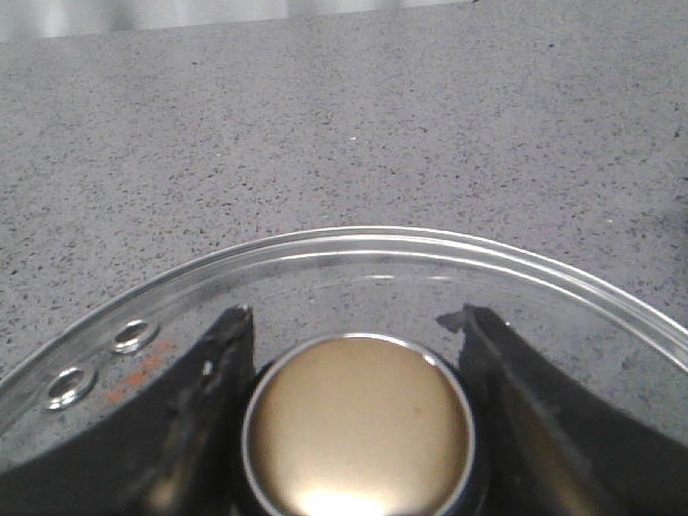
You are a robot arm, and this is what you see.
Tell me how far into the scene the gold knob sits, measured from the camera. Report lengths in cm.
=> roughly 9.4 cm
